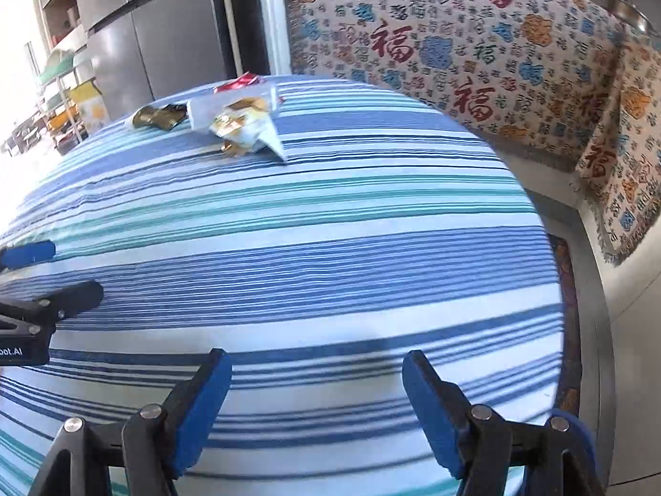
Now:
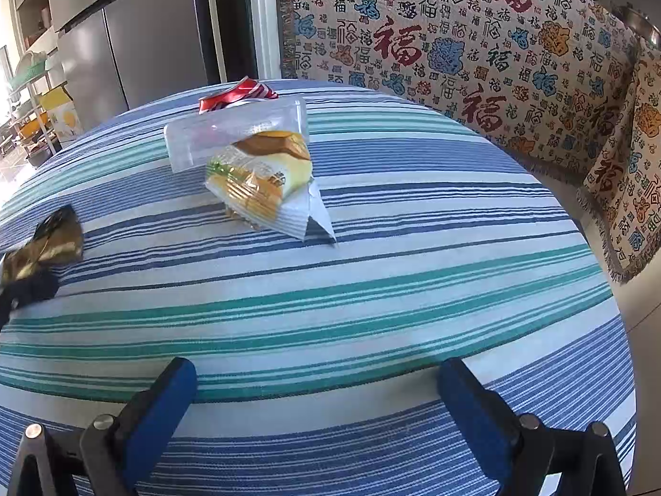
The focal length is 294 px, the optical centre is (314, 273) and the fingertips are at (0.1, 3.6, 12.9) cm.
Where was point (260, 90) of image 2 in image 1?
[257, 81]
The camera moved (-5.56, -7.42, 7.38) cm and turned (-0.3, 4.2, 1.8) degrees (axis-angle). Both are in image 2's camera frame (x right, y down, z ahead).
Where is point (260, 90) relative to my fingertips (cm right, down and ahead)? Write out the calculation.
Same point in image 1: (257, 81)
Lens distortion: too large to triangulate
Estimated depth ≈ 22.4 cm
Right of the camera ≈ -4.9 cm
Down from the camera ≈ -16.4 cm
From the fingertips = (right, down, depth) − fingertips = (-4.9, -16.4, 22.4) − (0.1, 3.6, 12.9) = (-5.0, -20.0, 9.5) cm
Would the fingertips close on that exact spot? no
